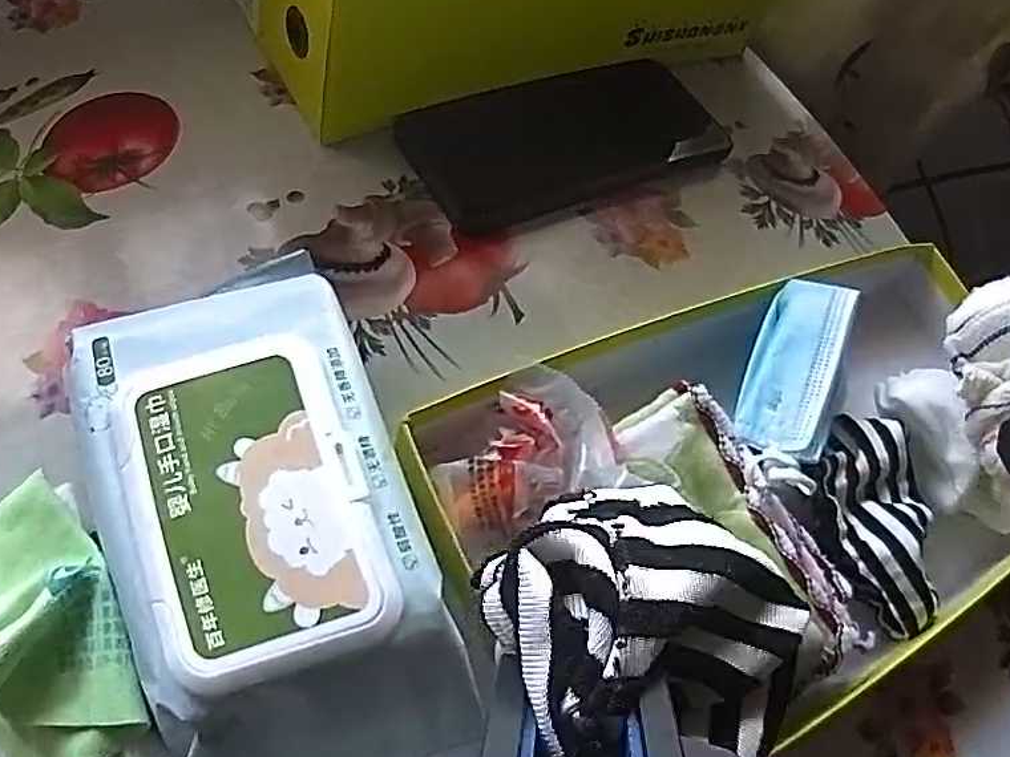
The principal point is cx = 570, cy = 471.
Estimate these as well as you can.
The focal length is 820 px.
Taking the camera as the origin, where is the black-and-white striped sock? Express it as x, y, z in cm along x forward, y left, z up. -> [11.2, -1.0, -1.8]
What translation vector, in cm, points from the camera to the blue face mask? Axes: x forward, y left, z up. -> [30.0, -8.6, 4.0]
